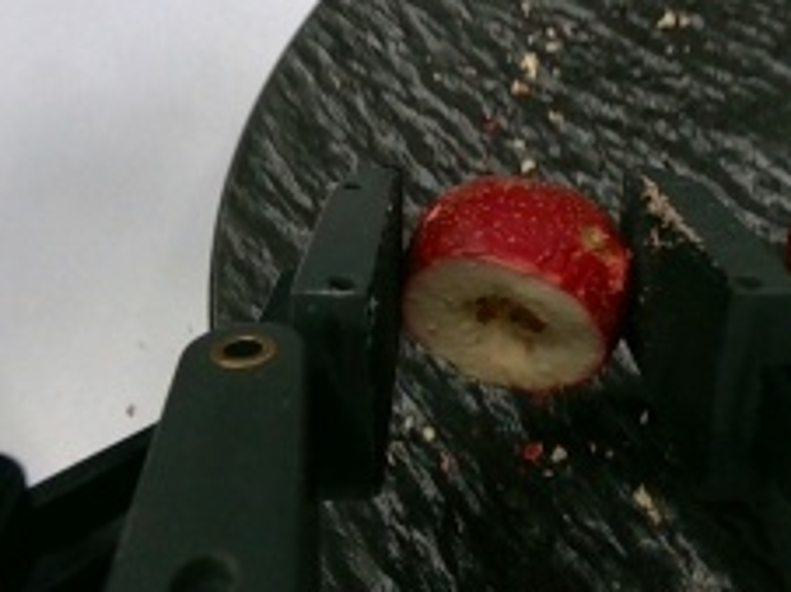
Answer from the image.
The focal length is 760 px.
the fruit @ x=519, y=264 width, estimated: 2.5 centimeters
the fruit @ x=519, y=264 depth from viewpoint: 8.5 centimeters
